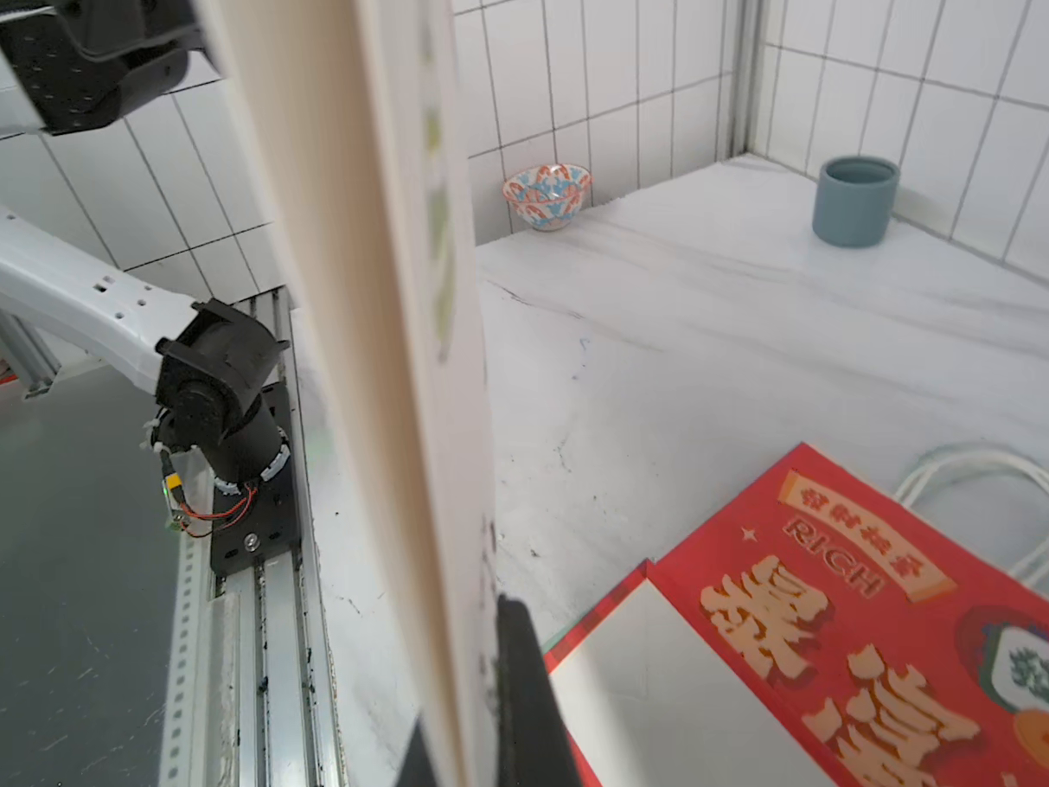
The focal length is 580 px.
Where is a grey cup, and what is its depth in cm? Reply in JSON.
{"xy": [859, 180], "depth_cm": 64.5}
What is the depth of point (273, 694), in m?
0.377
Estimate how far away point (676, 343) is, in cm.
56.5
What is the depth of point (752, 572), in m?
0.374
